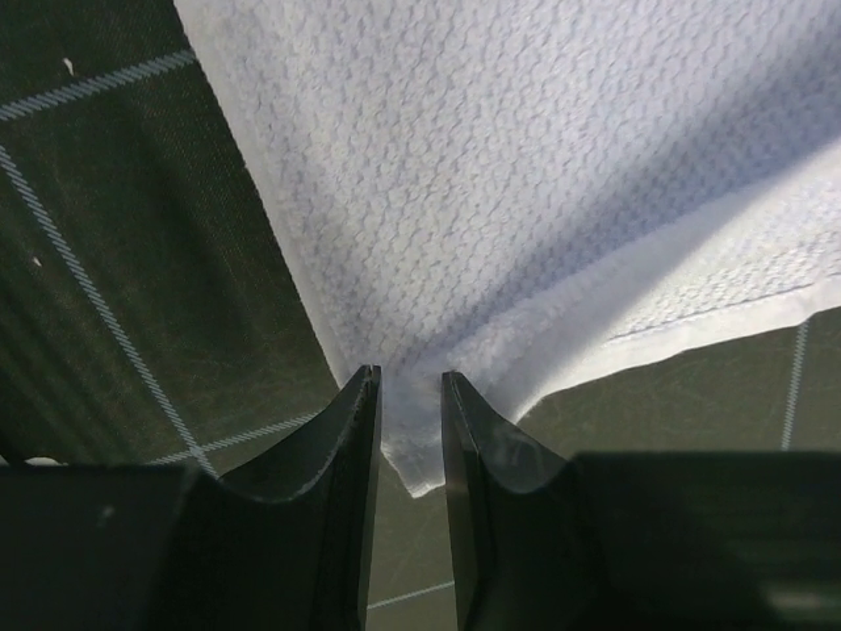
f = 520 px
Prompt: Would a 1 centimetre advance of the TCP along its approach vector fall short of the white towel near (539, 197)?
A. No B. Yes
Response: B

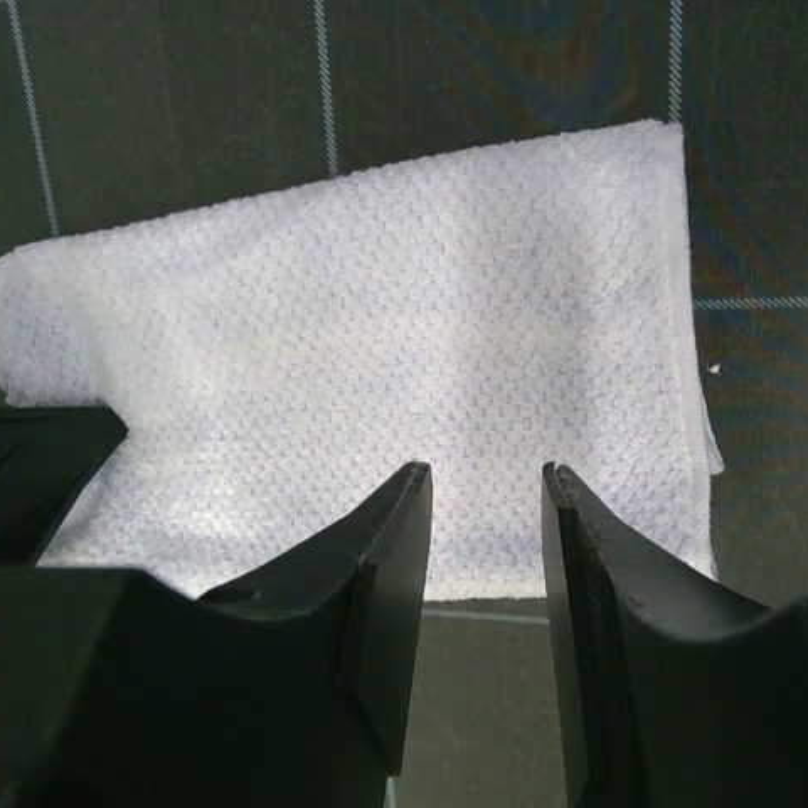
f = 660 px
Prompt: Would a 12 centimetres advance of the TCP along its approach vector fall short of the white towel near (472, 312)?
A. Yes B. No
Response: B

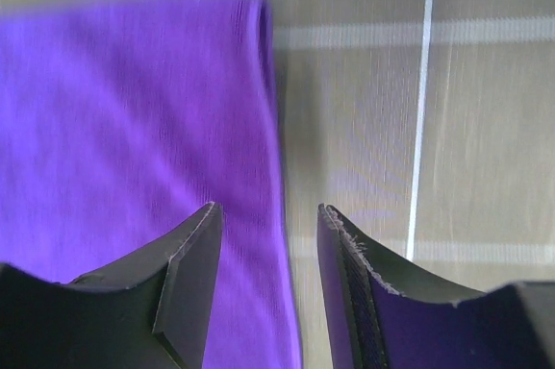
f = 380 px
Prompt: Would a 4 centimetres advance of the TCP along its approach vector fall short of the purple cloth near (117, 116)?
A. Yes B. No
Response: A

